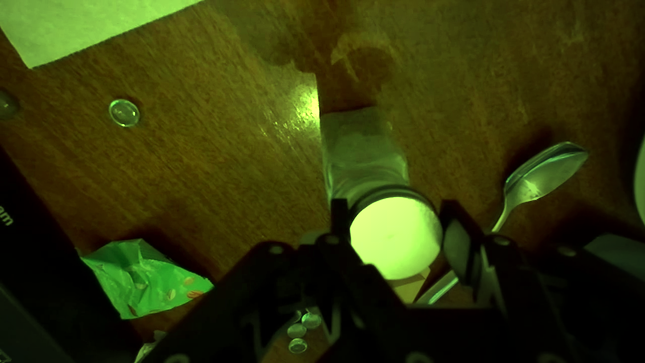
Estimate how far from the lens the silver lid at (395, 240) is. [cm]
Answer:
Approx. 15.5 cm.
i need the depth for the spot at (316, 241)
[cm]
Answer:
Approx. 12.6 cm.
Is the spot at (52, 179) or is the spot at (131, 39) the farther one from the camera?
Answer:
The spot at (52, 179).
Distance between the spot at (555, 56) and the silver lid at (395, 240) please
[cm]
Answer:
Approx. 18.5 cm.
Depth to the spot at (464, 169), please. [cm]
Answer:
Approx. 28.2 cm.
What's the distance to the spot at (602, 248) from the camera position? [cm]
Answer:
Approx. 27.9 cm.
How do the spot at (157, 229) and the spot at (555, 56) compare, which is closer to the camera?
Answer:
The spot at (555, 56).
